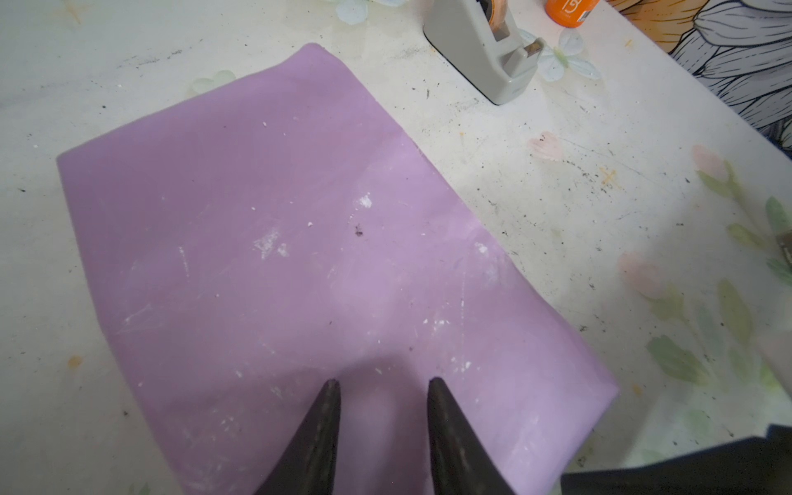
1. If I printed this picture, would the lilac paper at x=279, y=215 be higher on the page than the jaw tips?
yep
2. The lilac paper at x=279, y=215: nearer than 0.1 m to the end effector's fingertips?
yep
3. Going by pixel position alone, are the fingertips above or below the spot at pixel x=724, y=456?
above
